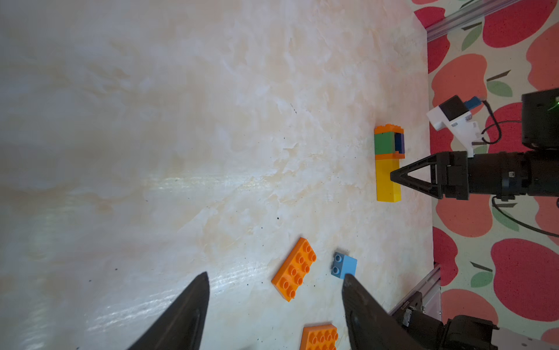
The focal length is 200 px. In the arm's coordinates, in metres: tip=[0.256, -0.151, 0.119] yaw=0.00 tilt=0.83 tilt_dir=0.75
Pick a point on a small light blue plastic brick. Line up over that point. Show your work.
Small light blue plastic brick: pixel (344, 265)
Spot straight below the gripper: (202, 235)
Gap right in the image ≈ 0.204 m
Gap up in the image ≈ -0.071 m
Image right, in the arm's axes = (cos(yaw), sin(yaw)) = (cos(0.00), sin(0.00)) = (1.000, 0.000)
Image up, in the arm's axes = (-sin(yaw), cos(yaw)) = (0.000, 1.000)
Move = gap right × image right + gap up × image up = 0.204 × (1.000, 0.000) + (-0.071) × (0.000, 1.000) = (0.204, -0.071) m
New position = tip + move = (0.256, -0.151) + (0.204, -0.071) = (0.460, -0.222) m
Distance to move = √(0.204² + (-0.071)²) = 0.216 m
Lined up before the move (within 0.02 m)? 0.216 ≥ 0.02, so no
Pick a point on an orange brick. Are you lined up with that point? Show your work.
Orange brick: pixel (295, 267)
Spot straight below the gripper: (202, 235)
Gap right in the image ≈ 0.108 m
Gap up in the image ≈ -0.051 m
Image right, in the arm's axes = (cos(yaw), sin(yaw)) = (cos(0.00), sin(0.00)) = (1.000, 0.000)
Image up, in the arm's axes = (-sin(yaw), cos(yaw)) = (0.000, 1.000)
Move = gap right × image right + gap up × image up = 0.108 × (1.000, 0.000) + (-0.051) × (0.000, 1.000) = (0.108, -0.051) m
New position = tip + move = (0.256, -0.151) + (0.108, -0.051) = (0.364, -0.202) m
Distance to move = √(0.108² + (-0.051)²) = 0.119 m
Lined up (within 0.02 m)? 0.119 ≥ 0.02, so no
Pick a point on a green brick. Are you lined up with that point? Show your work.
Green brick: pixel (385, 147)
Spot straight below the gripper: (202, 235)
Gap right in the image ≈ 0.339 m
Gap up in the image ≈ 0.107 m
Image right, in the arm's axes = (cos(yaw), sin(yaw)) = (cos(0.00), sin(0.00)) = (1.000, 0.000)
Image up, in the arm's axes = (-sin(yaw), cos(yaw)) = (0.000, 1.000)
Move = gap right × image right + gap up × image up = 0.339 × (1.000, 0.000) + 0.107 × (0.000, 1.000) = (0.339, 0.107) m
New position = tip + move = (0.256, -0.151) + (0.339, 0.107) = (0.595, -0.044) m
Distance to move = √(0.339² + 0.107²) = 0.355 m
Lined up (within 0.02 m)? 0.355 ≥ 0.02, so no
